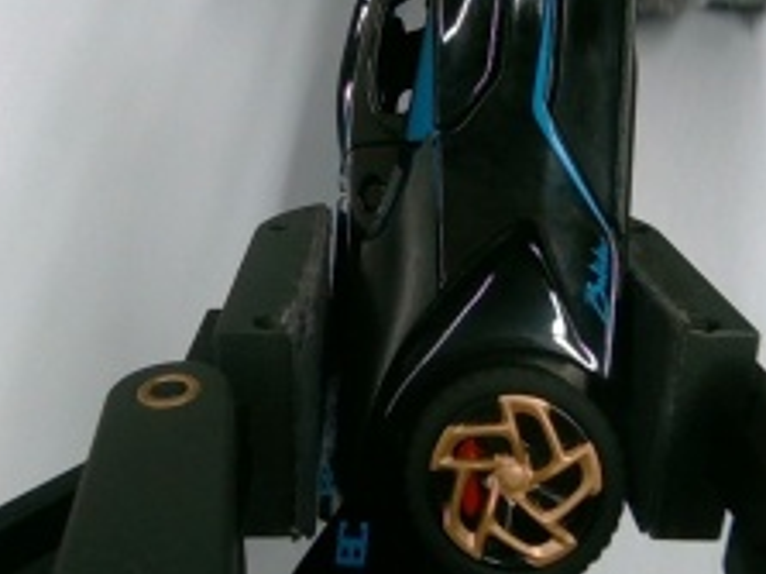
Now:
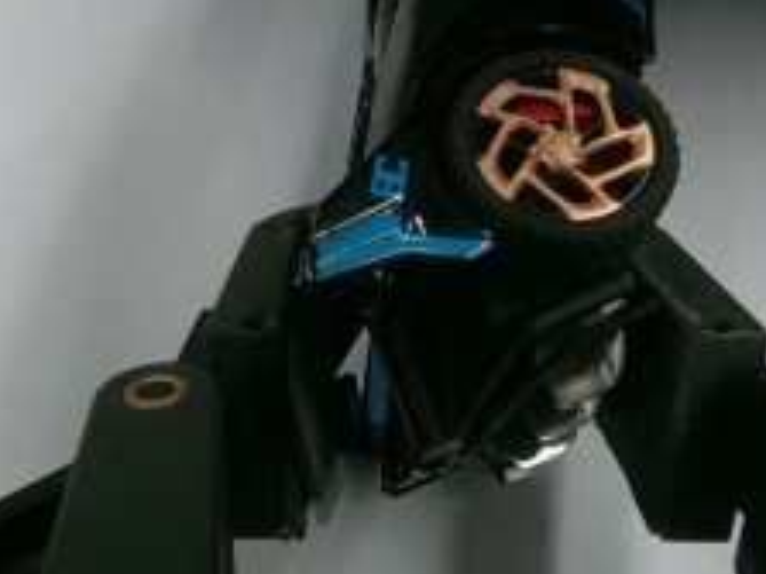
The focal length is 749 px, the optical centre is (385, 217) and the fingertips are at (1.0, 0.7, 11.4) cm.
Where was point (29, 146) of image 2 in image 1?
[17, 309]
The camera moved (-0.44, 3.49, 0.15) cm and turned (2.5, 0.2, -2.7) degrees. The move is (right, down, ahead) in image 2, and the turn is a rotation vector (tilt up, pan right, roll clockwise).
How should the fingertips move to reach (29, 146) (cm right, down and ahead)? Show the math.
In image 1: (17, 309)
Lens distortion: small
With the camera's turn undone = (17, 309) rotated by (-2.5, -0.2, 2.7) degrees = (7, 325)
Shift in y = 325 − 146 = 179 px
Pixels from centre = 325 − 217 = 108 px
Depth = (focal length × move down − pixels from centre × move ahead) / shift = (749 × 3.49 − 108 × 0.15) / 179 = (2614.01 − 16.2) / 179 = 2597.81 / 179 = 14.5 cm
Right of the camera = (x − centre x) × depth / focal length = (29 − 385) × 14.5 / 749 = -6.9 cm
Down from the camera = (y − centre y) × depth / focal length = (146 − 217) × 14.5 / 749 = -1.4 cm
Offset = (right, down, depth) − fingertips = (-6.9, -1.4, 14.5) − (1.0, 0.7, 11.4) = (-7.9, -2.1, 3.1) cm
Between the fingers? no
